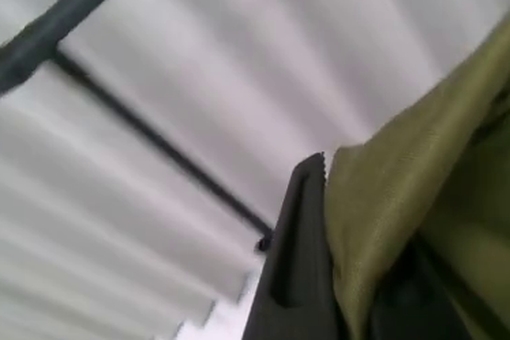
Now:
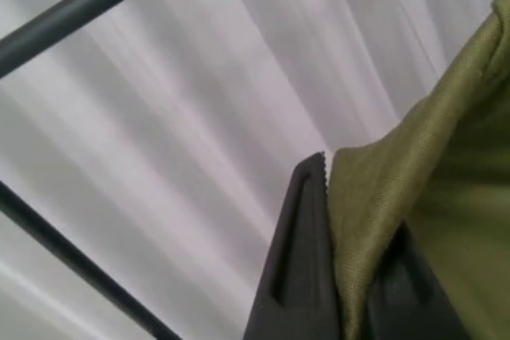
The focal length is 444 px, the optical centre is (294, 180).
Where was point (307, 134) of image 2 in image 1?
[396, 26]
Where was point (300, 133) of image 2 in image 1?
[389, 25]
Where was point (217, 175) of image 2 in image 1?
[303, 75]
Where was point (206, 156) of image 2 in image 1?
[291, 56]
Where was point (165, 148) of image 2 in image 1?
[250, 50]
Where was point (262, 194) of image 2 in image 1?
[349, 93]
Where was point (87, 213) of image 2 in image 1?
[182, 118]
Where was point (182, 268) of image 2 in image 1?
[271, 167]
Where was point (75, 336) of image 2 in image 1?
[181, 229]
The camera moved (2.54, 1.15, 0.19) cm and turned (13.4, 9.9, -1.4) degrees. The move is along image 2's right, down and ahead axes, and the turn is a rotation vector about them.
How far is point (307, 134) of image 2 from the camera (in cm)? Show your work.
Match in image 1: (396, 26)
Lens distortion: small
Corrected for the turn = (396, 26) rotated by (-13.4, -9.9, 1.4) degrees = (316, 139)
Shift in x = 316 − 307 = 9 px, too small to triangulate
Depth by eye ≈ 113.8 cm
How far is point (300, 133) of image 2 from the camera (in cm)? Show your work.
Match in image 1: (389, 25)
Lens distortion: small
Corrected for the turn = (389, 25) rotated by (-13.4, -9.9, 1.4) degrees = (310, 138)
Shift in x = 310 − 300 = 10 px
Pixels from centre = 310 − 294 = 16 px
Depth = (focal length × move right − pixels from centre × move ahead) / shift = (444 × 2.54 − 16 × 0.19) / 10 = (1127.76 − 3.04) / 10 = 1124.72 / 10 = 112.5 cm
